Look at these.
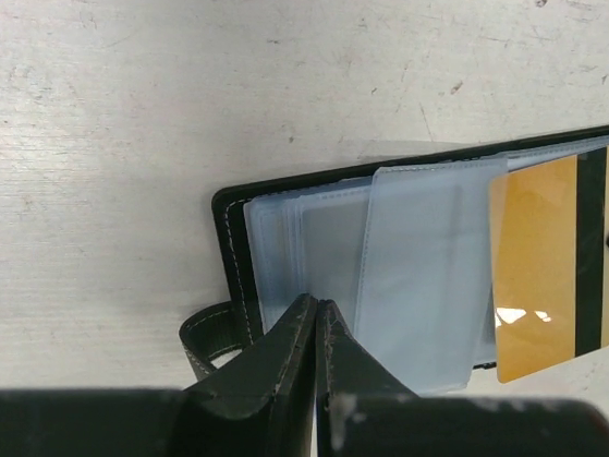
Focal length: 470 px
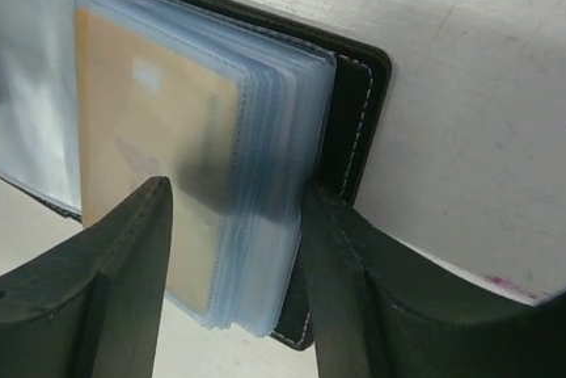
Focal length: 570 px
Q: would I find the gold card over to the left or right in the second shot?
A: Left
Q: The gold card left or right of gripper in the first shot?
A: Right
